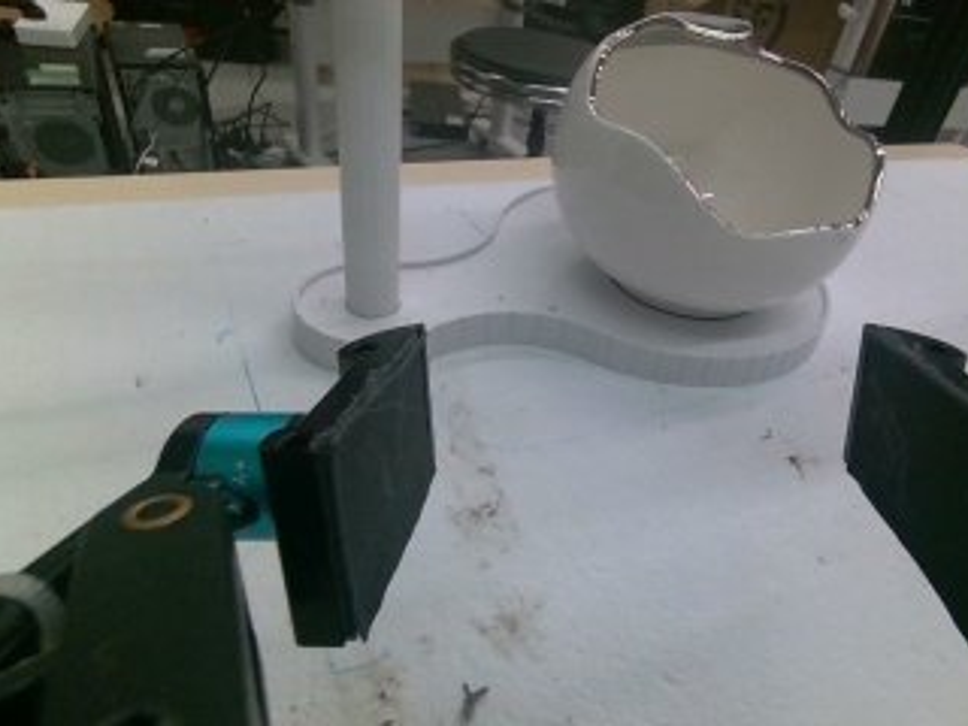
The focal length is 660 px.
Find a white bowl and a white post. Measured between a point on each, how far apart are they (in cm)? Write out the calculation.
White bowl: at (718, 170), depth ≈ 33.1 cm
White post: at (367, 291), depth ≈ 24.3 cm
Gap across the image ≈ 16.4 cm
Depth gap = 33.1 − 24.3 = 8.8 cm
Distance = √(gap across the image² + depth gap²) = √(16.4² + 8.8²) = 18.6 cm
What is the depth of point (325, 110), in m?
1.93
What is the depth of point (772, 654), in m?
0.18
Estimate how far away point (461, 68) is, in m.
1.07
